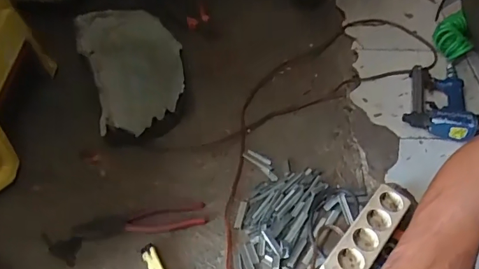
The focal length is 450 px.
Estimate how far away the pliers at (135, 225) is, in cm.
69.3
